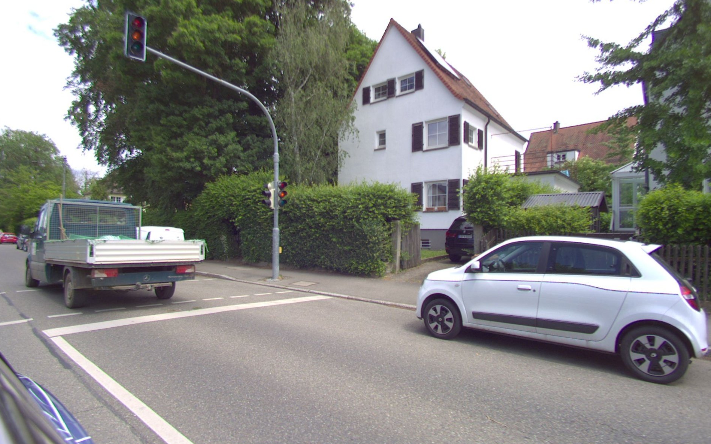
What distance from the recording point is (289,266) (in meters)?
14.2

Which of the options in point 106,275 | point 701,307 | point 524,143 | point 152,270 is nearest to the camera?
point 701,307

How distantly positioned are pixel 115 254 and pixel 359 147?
1584 cm

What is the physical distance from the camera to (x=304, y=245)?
13446 millimetres

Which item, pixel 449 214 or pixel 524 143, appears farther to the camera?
pixel 524 143

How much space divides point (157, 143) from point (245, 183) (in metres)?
5.81

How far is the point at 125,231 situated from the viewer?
8883 millimetres

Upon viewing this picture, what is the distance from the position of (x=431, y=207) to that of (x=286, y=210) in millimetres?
7358

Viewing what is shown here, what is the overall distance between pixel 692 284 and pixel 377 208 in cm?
818

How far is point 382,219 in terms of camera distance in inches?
462

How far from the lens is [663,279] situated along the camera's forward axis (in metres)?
4.10

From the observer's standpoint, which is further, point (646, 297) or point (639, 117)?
point (639, 117)

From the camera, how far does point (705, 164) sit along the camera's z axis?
878 cm

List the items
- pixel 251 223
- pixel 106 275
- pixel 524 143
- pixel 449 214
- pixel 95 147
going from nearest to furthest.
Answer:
pixel 106 275 < pixel 251 223 < pixel 449 214 < pixel 524 143 < pixel 95 147

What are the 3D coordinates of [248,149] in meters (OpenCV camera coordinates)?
(-5.57, -3.66, 19.21)

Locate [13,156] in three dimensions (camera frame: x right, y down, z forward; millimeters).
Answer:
(-69847, -12897, 74837)

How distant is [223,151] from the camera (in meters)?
17.9

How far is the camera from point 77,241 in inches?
257

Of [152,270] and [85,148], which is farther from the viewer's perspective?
[85,148]

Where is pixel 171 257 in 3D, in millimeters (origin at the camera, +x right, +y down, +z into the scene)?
(-3075, 576, 6177)

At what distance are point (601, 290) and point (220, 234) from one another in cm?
1594

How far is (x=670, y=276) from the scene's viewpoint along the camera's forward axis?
410cm

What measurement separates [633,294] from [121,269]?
677 centimetres
